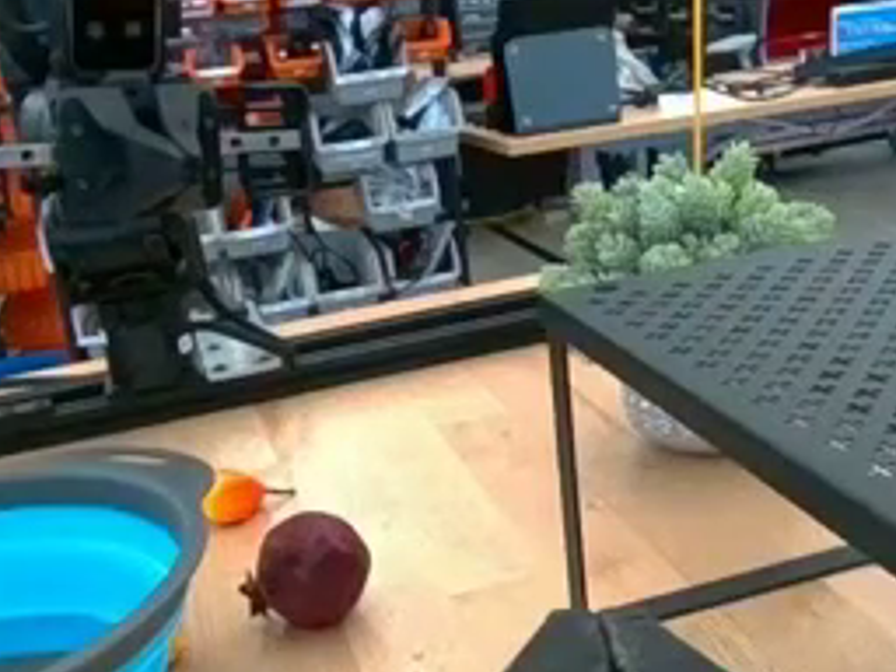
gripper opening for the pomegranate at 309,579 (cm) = 3.9
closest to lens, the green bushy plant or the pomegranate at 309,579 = pomegranate
